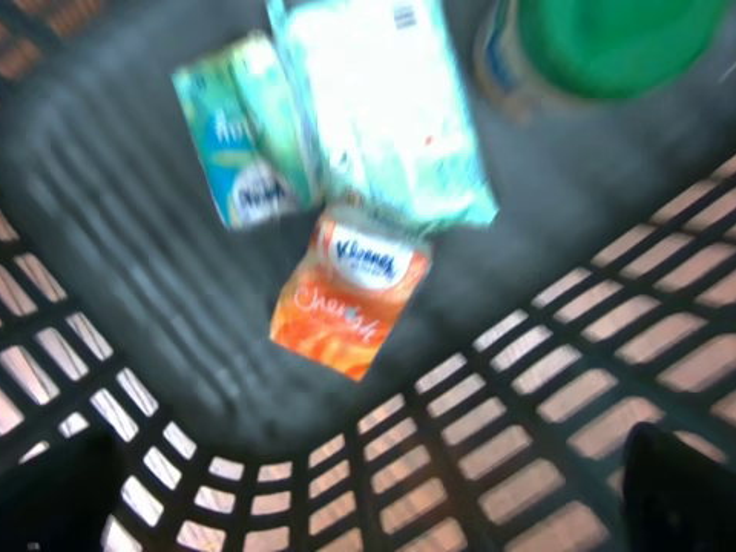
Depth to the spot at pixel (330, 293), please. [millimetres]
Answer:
227 mm.
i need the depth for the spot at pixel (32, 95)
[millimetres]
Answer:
231 mm.
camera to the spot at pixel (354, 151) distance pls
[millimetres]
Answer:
231 mm.
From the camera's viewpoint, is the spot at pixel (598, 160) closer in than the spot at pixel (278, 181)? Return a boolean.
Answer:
False
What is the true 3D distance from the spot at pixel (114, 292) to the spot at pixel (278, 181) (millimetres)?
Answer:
108 mm.
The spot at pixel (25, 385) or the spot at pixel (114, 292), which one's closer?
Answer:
The spot at pixel (25, 385).
